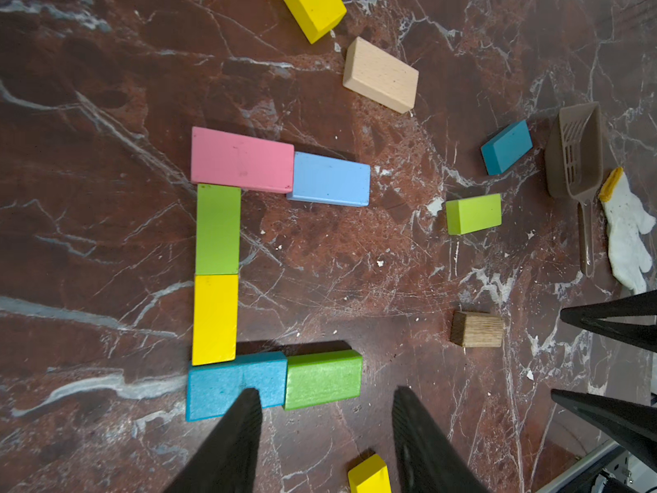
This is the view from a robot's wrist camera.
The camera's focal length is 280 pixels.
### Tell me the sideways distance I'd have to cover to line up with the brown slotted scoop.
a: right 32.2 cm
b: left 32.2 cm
a

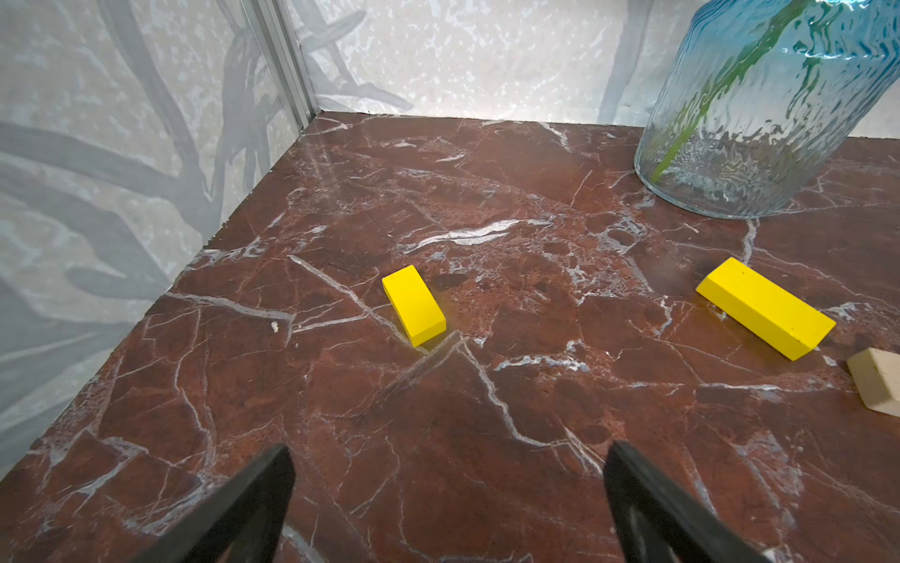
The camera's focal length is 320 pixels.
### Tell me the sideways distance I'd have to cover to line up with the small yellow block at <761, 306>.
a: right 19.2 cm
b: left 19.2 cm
a

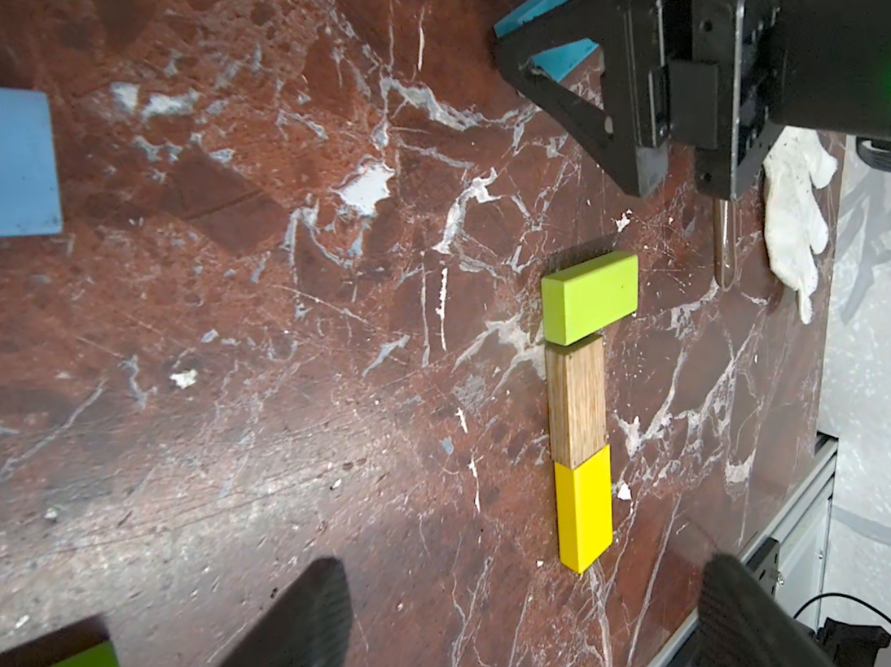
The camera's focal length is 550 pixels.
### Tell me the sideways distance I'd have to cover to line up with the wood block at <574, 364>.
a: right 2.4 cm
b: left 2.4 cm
a

